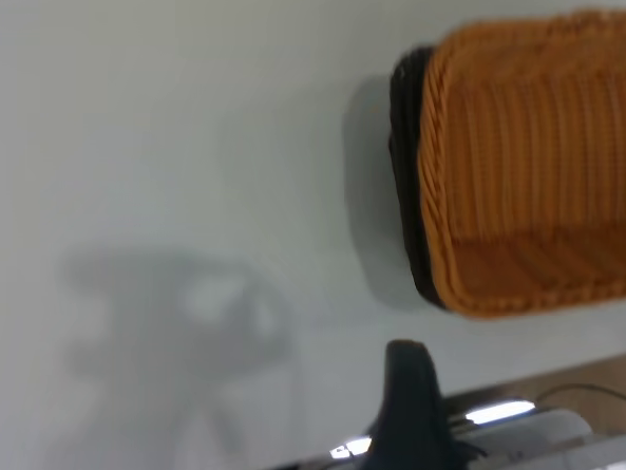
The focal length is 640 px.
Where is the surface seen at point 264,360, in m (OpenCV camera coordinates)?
(-0.041, 0.105, 0.541)

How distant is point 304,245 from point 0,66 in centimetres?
28.1

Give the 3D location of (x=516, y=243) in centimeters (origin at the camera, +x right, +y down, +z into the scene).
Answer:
(16.1, 0.7, 51.1)

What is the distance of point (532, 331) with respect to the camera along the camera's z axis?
58.5 cm

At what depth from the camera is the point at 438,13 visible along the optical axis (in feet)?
1.92

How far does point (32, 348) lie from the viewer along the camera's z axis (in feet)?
1.67

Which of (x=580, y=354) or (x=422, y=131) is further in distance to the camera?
(x=580, y=354)

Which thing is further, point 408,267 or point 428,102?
point 408,267

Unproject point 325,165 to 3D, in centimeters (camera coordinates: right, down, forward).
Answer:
(1.1, -6.1, 56.0)

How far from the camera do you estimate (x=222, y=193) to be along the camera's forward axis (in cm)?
54.3

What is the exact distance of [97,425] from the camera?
51.5cm

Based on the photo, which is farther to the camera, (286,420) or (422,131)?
(286,420)

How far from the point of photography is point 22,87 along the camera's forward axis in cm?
52.1

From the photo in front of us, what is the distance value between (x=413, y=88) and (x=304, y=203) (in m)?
0.16

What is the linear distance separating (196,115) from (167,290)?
14.8cm

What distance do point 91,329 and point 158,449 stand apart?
0.363ft

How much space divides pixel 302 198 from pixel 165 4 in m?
0.20

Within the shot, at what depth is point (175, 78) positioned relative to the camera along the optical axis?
542 mm

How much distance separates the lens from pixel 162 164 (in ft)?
1.76

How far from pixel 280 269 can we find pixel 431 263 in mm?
156

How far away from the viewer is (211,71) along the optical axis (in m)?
0.55
